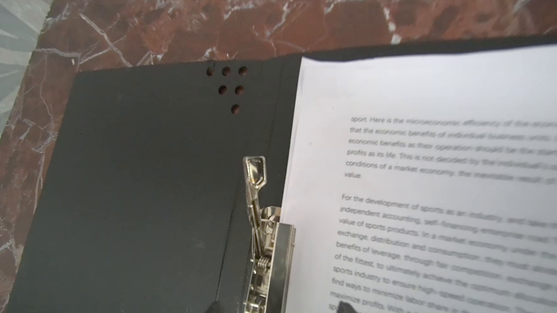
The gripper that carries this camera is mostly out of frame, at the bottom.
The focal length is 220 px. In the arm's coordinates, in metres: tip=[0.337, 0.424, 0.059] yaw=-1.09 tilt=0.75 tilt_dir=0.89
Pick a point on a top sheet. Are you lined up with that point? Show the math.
Top sheet: pixel (445, 211)
Going straight down, the gripper lands at: (297, 292)
Gap right in the image ≈ 0.080 m
Gap up in the image ≈ 0.042 m
Image right, in the arm's axes = (cos(yaw), sin(yaw)) = (cos(-1.09), sin(-1.09)) = (0.462, -0.887)
Image up, in the arm's axes = (-sin(yaw), cos(yaw)) = (0.887, 0.462)
Move = gap right × image right + gap up × image up = 0.080 × (0.462, -0.887) + 0.042 × (0.887, 0.462) = (0.074, -0.052) m
Target = tip + move = (0.337, 0.424) + (0.074, -0.052) = (0.411, 0.372) m
Distance to move = √(0.074² + (-0.052)²) = 0.090 m
Lined up (within 0.02 m)? 0.090 ≥ 0.02, so no
